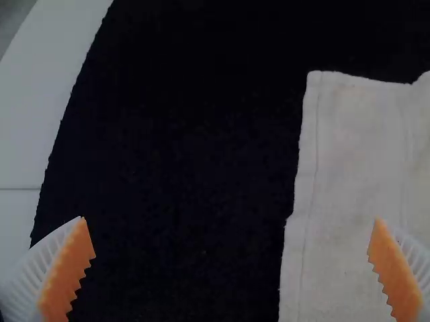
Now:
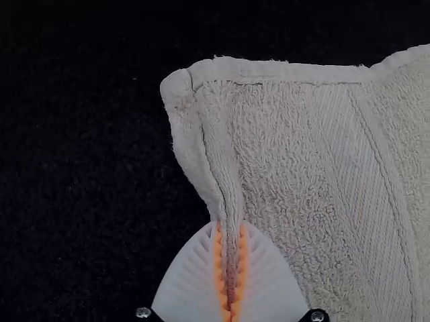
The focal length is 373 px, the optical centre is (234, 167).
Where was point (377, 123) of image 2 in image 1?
[401, 106]
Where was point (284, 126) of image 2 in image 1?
[354, 99]
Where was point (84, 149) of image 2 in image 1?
[264, 93]
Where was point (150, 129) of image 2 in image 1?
[295, 91]
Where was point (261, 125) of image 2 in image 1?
[344, 97]
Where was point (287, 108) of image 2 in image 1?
[357, 92]
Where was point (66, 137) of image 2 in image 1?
[256, 87]
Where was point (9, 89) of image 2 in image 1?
[224, 62]
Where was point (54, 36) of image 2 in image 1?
[250, 41]
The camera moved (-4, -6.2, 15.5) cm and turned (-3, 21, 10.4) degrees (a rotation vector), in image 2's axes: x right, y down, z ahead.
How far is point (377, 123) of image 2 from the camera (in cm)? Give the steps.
Match in image 1: (401, 106)
Lens distortion: too large to triangulate
Estimated depth ≈ 14.3 cm
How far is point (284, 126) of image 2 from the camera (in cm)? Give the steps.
Match in image 1: (354, 99)
Lens distortion: too large to triangulate
Estimated depth ≈ 13.6 cm
